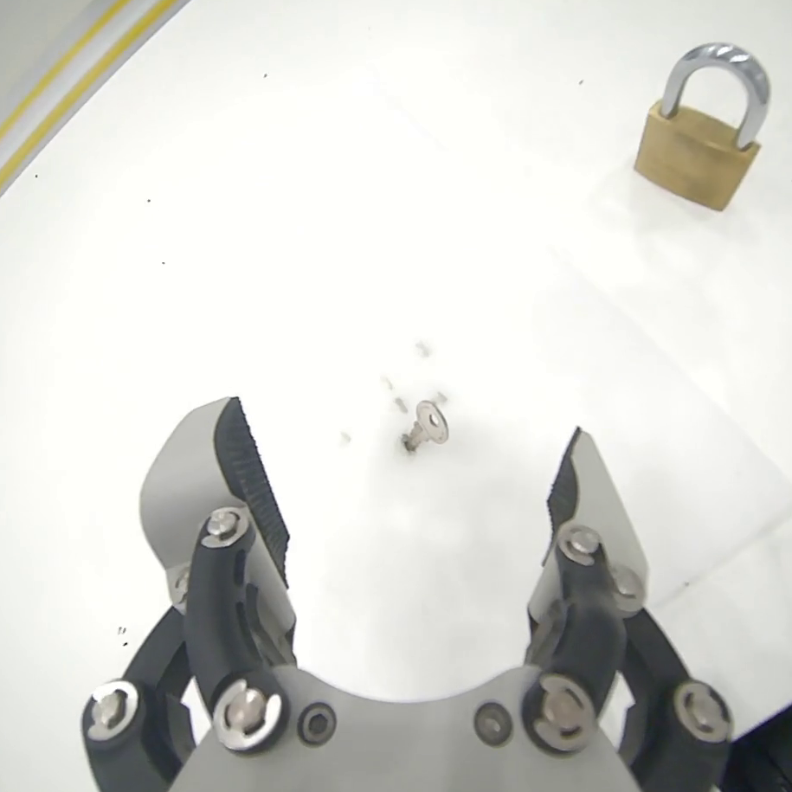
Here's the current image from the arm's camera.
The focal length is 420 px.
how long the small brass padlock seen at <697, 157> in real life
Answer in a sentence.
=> I'd say 62 millimetres.
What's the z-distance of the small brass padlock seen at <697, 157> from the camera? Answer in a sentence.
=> It's roughly 163 millimetres from the lens.
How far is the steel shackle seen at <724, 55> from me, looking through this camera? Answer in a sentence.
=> The depth is 126 millimetres.
